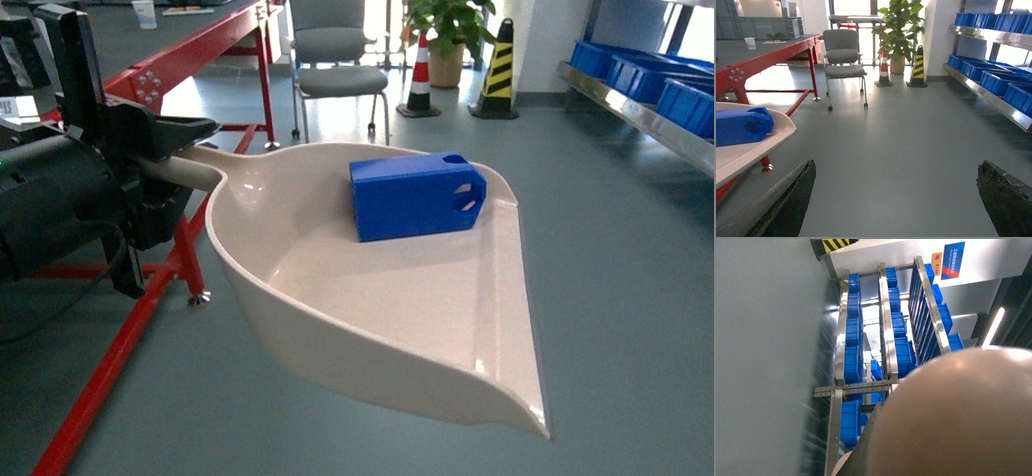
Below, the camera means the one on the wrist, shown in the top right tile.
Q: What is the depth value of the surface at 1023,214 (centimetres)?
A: 7.0 centimetres or so.
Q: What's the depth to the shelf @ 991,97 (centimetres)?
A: Its depth is about 201.1 centimetres.
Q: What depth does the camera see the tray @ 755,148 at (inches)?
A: Close to 10.5 inches.
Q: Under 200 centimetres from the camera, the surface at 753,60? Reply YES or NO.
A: YES
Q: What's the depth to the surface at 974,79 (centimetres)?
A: Roughly 240.3 centimetres from the viewpoint.
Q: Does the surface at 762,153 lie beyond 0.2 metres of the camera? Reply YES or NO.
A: YES
